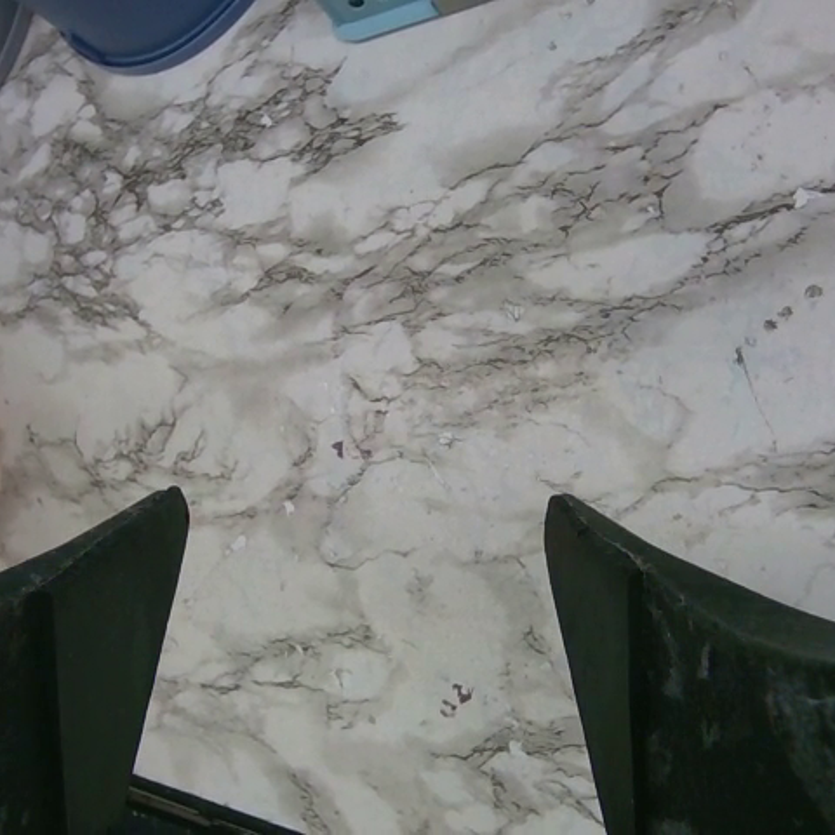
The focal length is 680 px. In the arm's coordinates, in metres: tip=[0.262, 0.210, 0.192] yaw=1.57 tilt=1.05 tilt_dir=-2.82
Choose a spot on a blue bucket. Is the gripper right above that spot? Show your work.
Blue bucket: pixel (129, 35)
Spot straight below the gripper: (574, 496)
Error right in the image ≈ -0.247 m
Error up in the image ≈ 0.284 m
Image right, in the arm's axes = (cos(yaw), sin(yaw)) = (cos(1.57), sin(1.57)) = (0.001, 1.000)
Image up, in the arm's axes = (-sin(yaw), cos(yaw)) = (-1.000, 0.001)
Move = error right * image right + error up * image up = -0.247 * (0.001, 1.000) + 0.284 * (-1.000, 0.001) = (-0.284, -0.247) m
New position = tip + move = (0.262, 0.210) + (-0.284, -0.247) = (-0.022, -0.037) m
Distance to move = sqrt((-0.284)^2 + (-0.247)^2) = 0.376 m
Lined up (within 0.02 m)? 0.376 >= 0.02, so no
